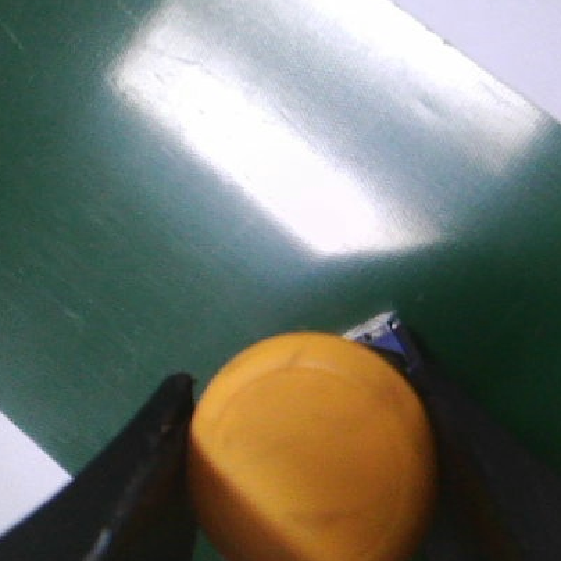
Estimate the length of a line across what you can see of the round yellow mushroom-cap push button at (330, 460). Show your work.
Actual span ≈ 3.3 cm
Edges: (189, 460), (435, 460)
Span in the image = 435 - 189 = 246 px
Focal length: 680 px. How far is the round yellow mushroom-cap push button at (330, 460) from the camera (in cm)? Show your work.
Depth = focal length · actual span / span in the image = 680 · 3.3 / 246 = 9.1 cm
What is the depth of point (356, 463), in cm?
8.9
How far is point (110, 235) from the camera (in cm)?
18.4
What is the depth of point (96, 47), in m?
0.19
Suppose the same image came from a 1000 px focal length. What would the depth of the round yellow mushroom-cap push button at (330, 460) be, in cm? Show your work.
Depth = focal length · actual span / span in the image = 1000 · 3.3 / 246 = 13.4 cm
